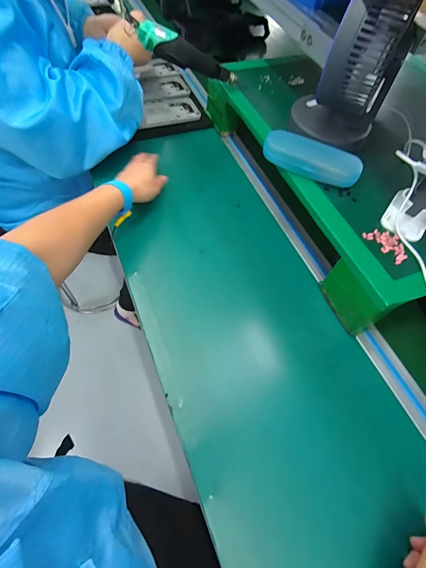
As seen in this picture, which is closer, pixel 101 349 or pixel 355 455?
pixel 355 455

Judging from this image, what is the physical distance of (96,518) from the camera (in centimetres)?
23.8

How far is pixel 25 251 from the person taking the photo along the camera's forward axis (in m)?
0.30

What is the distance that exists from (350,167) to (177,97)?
475mm

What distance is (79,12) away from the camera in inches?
25.78

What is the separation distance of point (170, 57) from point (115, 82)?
10.4cm

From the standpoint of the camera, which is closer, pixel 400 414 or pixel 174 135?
pixel 400 414

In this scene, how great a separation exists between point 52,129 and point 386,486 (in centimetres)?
69.3

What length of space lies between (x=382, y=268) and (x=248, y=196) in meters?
0.29

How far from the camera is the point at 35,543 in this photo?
6.72 inches

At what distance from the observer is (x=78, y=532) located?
209mm

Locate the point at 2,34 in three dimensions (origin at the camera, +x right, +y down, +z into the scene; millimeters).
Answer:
(-297, -353, 423)

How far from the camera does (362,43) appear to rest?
0.38 meters

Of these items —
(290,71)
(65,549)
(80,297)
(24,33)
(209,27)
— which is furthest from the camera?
(80,297)

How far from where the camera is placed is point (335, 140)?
51.1 cm

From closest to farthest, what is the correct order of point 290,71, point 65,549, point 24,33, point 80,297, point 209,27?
1. point 65,549
2. point 24,33
3. point 290,71
4. point 209,27
5. point 80,297

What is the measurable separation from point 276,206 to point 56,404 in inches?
41.45

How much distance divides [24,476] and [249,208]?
0.51 metres

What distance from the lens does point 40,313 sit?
0.27 meters

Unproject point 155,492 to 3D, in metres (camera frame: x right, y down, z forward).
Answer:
(-0.100, 0.365, 0.523)

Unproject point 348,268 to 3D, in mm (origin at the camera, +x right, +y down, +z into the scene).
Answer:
(190, -22, 420)

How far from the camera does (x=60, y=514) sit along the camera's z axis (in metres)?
0.19

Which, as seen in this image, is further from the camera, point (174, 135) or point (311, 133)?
point (174, 135)
